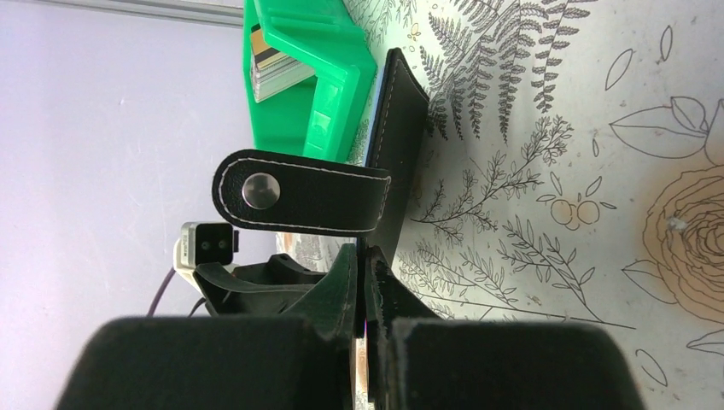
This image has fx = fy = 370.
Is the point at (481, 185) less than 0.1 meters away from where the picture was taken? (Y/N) N
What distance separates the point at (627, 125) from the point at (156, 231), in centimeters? about 78.5 centimeters
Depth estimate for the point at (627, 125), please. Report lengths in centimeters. about 11.2 centimeters
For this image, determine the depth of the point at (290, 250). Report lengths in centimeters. about 61.5 centimeters
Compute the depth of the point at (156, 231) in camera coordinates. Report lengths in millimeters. about 721 millimeters
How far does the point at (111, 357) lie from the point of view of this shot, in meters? about 0.031 meters
